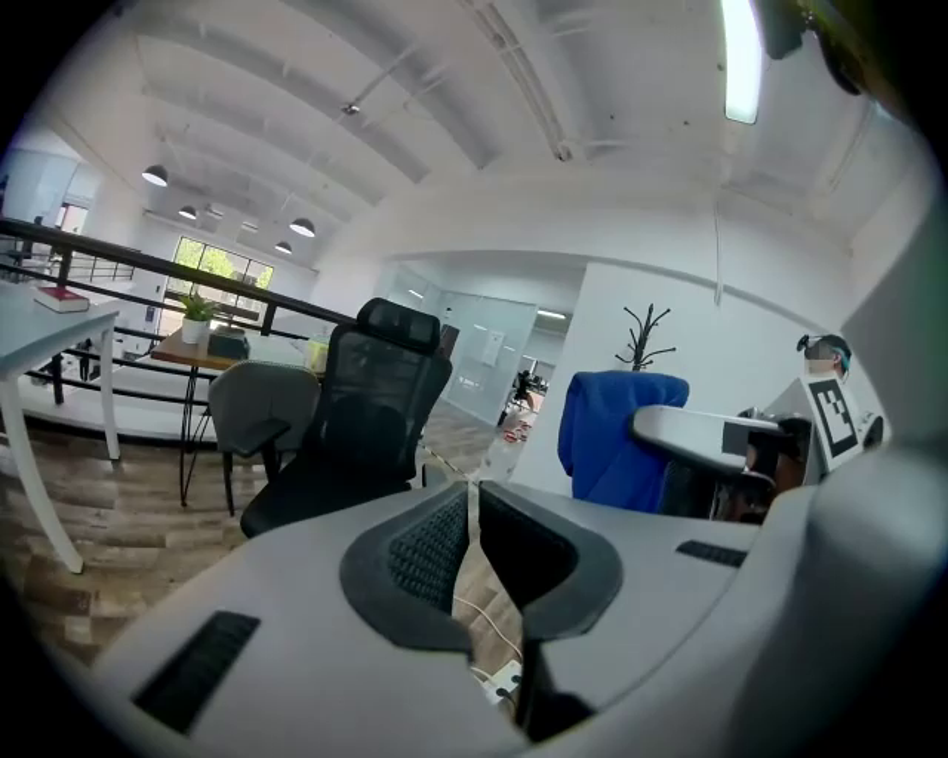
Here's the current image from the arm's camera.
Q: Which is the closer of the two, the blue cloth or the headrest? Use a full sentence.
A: When the blue cloth and the headrest are compared by distance to the camera, the closer is the blue cloth.
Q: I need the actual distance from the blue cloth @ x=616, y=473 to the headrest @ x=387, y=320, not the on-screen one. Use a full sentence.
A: The 3D distance between the blue cloth @ x=616, y=473 and the headrest @ x=387, y=320 comes to 94.4 centimetres.
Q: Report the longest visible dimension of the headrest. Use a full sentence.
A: The estimate for the length of the headrest is 34.4 centimetres.
